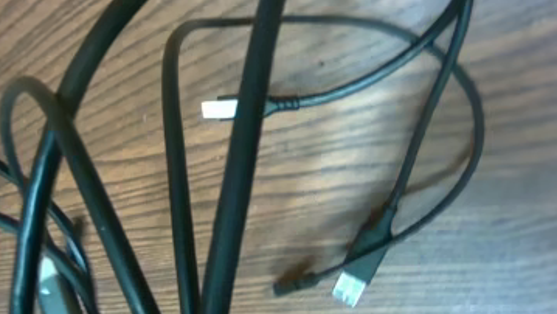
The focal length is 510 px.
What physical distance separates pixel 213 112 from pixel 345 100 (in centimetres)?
6.6

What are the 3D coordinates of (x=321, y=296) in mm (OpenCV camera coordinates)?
(22, 71, 258)

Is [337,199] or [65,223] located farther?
[65,223]

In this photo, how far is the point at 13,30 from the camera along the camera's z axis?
0.929ft

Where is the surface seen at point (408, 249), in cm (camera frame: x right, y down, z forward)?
(5.9, 4.3, 23.8)

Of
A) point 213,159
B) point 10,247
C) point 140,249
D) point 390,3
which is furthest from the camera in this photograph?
point 10,247

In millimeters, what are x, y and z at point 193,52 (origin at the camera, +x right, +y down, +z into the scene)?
(-43, -52, 249)

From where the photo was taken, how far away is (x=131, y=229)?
11.42 inches

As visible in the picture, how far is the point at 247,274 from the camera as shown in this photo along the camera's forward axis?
0.271 meters

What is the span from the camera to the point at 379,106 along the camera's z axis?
0.226 meters

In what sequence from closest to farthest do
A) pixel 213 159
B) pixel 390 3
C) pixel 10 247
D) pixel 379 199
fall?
pixel 390 3
pixel 379 199
pixel 213 159
pixel 10 247

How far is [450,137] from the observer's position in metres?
0.220

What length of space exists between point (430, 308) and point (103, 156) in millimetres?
192

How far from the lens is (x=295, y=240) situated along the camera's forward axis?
256mm

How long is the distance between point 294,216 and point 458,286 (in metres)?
0.081

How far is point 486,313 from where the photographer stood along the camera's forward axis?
0.765 ft

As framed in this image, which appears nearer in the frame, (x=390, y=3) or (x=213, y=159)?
(x=390, y=3)

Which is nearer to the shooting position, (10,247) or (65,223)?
(65,223)

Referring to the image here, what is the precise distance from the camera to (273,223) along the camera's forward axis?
0.257 metres

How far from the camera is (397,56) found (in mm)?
218

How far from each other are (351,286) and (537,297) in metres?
0.078

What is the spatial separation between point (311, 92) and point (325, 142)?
24mm

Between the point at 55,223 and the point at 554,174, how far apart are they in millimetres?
282
